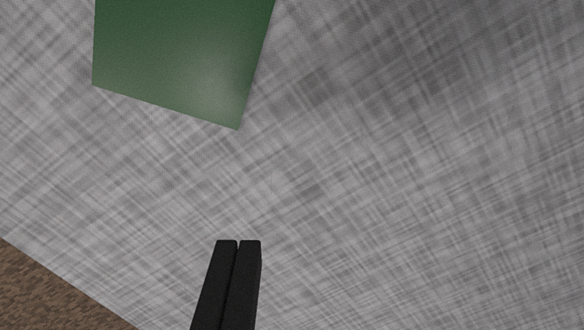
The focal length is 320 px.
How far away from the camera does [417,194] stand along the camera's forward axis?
0.262 metres

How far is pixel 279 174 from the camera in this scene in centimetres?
25.1

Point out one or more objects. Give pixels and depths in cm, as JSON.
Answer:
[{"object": "tile", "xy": [181, 52], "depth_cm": 20.4}]

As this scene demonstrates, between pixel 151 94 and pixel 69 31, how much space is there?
59 mm

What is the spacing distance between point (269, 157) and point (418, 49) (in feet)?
0.415

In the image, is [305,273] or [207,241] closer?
[207,241]

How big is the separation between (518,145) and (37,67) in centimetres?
34.6

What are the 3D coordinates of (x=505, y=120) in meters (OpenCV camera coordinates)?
(0.155, -0.033, 0.230)

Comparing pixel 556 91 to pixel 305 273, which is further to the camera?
pixel 305 273

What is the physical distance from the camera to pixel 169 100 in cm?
21.8

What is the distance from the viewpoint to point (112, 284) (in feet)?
1.020

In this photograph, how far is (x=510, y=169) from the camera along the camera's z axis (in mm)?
250

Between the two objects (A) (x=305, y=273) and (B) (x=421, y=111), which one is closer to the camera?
(B) (x=421, y=111)

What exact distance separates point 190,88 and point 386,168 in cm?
15.7

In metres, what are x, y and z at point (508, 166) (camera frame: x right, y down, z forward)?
(0.170, 0.001, 0.249)

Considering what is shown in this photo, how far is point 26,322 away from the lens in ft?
4.672

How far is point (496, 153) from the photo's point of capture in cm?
24.4

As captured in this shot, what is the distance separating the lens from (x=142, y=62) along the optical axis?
20.6 centimetres
